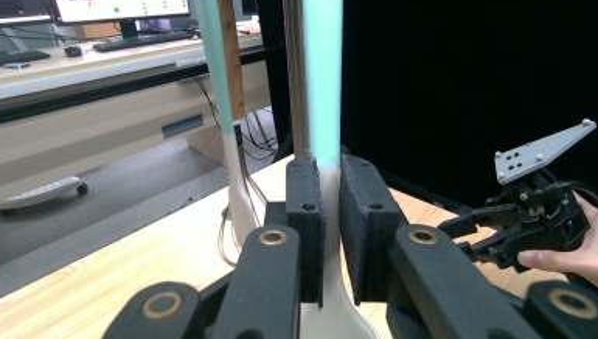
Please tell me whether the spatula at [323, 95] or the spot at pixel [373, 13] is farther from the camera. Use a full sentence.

Of the spatula at [323, 95] and the spot at pixel [373, 13], the more remote from the camera is the spot at pixel [373, 13].

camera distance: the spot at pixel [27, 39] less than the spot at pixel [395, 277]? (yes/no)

no

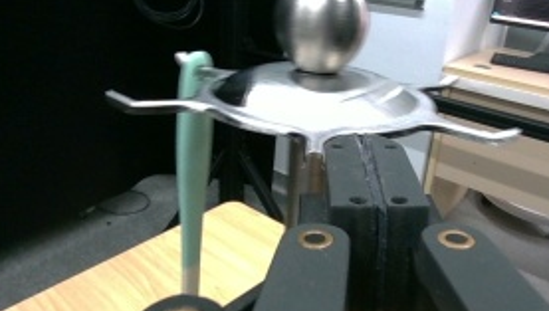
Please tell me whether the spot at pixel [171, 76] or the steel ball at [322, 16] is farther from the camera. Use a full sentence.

Of the spot at pixel [171, 76] and the steel ball at [322, 16], the more remote from the camera is the spot at pixel [171, 76].

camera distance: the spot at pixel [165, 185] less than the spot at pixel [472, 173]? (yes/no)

no

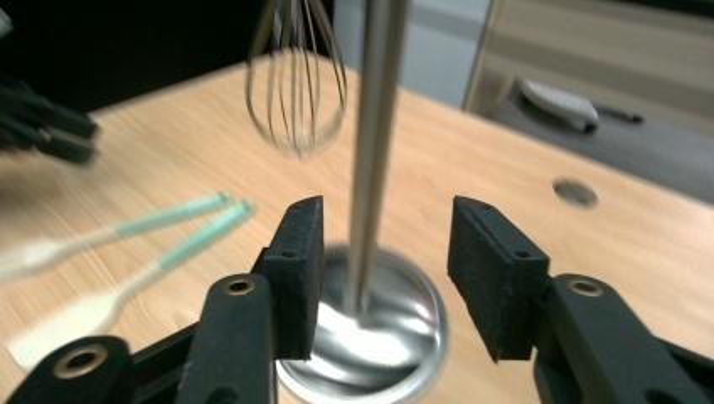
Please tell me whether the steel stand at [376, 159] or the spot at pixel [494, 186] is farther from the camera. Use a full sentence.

Of the steel stand at [376, 159] and the spot at pixel [494, 186], the more remote from the camera is the spot at pixel [494, 186].

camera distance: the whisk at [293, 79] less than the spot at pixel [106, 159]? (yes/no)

no

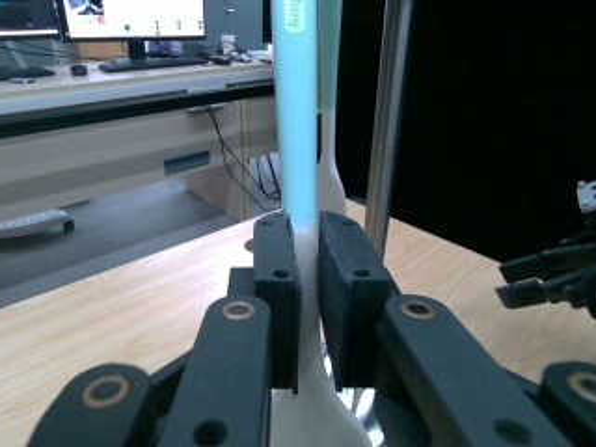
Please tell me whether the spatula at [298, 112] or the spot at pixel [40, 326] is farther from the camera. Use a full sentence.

Of the spatula at [298, 112] and the spot at pixel [40, 326], the more remote from the camera is the spot at pixel [40, 326].

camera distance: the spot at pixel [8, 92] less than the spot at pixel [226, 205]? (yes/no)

yes

